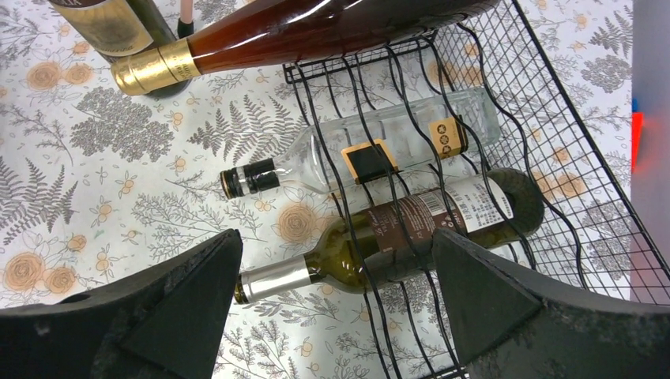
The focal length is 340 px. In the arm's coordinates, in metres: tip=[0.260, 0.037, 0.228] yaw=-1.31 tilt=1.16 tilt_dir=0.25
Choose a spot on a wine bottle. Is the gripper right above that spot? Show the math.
Wine bottle: pixel (329, 264)
Spot straight below the gripper: (335, 264)
Gap right in the picture ≈ -0.005 m
Gap up in the picture ≈ -0.001 m
Picture right, in the arm's axes = (cos(yaw), sin(yaw)) = (cos(-1.31), sin(-1.31)) = (0.258, -0.966)
Picture up, in the arm's axes = (-sin(yaw), cos(yaw)) = (0.966, 0.258)
Move = gap right × picture right + gap up × picture up = -0.005 × (0.258, -0.966) + (-0.001) × (0.966, 0.258) = (-0.002, 0.005) m
Goal = tip + move = (0.260, 0.037) + (-0.002, 0.005) = (0.258, 0.042) m
Length of the move = √((-0.002)² + 0.005²) = 0.005 m
Lined up (within 0.02 m)? 0.005 < 0.02, so yes
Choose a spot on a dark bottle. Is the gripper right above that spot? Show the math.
Dark bottle: pixel (122, 25)
Spot straight below the gripper: (335, 264)
Gap right in the picture ≈ -0.190 m
Gap up in the picture ≈ 0.204 m
Picture right, in the arm's axes = (cos(yaw), sin(yaw)) = (cos(-1.31), sin(-1.31)) = (0.258, -0.966)
Picture up, in the arm's axes = (-sin(yaw), cos(yaw)) = (0.966, 0.258)
Move = gap right × picture right + gap up × picture up = -0.190 × (0.258, -0.966) + 0.204 × (0.966, 0.258) = (0.148, 0.236) m
Goal = tip + move = (0.260, 0.037) + (0.148, 0.236) = (0.408, 0.273) m
Length of the move = √(0.148² + 0.236²) = 0.279 m
Lined up (within 0.02 m)? 0.279 ≥ 0.02, so no
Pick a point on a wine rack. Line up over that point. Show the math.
Wine rack: pixel (592, 249)
Spot straight below the gripper: (335, 264)
Gap right in the picture ≈ 0.289 m
Gap up in the picture ≈ 0.022 m
Picture right, in the arm's axes = (cos(yaw), sin(yaw)) = (cos(-1.31), sin(-1.31)) = (0.258, -0.966)
Picture up, in the arm's axes = (-sin(yaw), cos(yaw)) = (0.966, 0.258)
Move = gap right × picture right + gap up × picture up = 0.289 × (0.258, -0.966) + 0.022 × (0.966, 0.258) = (0.096, -0.273) m
Goal = tip + move = (0.260, 0.037) + (0.096, -0.273) = (0.356, -0.236) m
Length of the move = √(0.096² + (-0.273)²) = 0.289 m
Lined up to begin with (within 0.02 m)? 0.289 ≥ 0.02, so no
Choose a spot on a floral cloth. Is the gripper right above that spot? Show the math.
Floral cloth: pixel (114, 158)
Spot straight below the gripper: (335, 264)
Gap right in the picture ≈ -0.255 m
Gap up in the picture ≈ 0.125 m
Picture right, in the arm's axes = (cos(yaw), sin(yaw)) = (cos(-1.31), sin(-1.31)) = (0.258, -0.966)
Picture up, in the arm's axes = (-sin(yaw), cos(yaw)) = (0.966, 0.258)
Move = gap right × picture right + gap up × picture up = -0.255 × (0.258, -0.966) + 0.125 × (0.966, 0.258) = (0.055, 0.279) m
Goal = tip + move = (0.260, 0.037) + (0.055, 0.279) = (0.315, 0.316) m
Length of the move = √(0.055² + 0.279²) = 0.284 m
Lined up (within 0.02 m)? 0.284 ≥ 0.02, so no
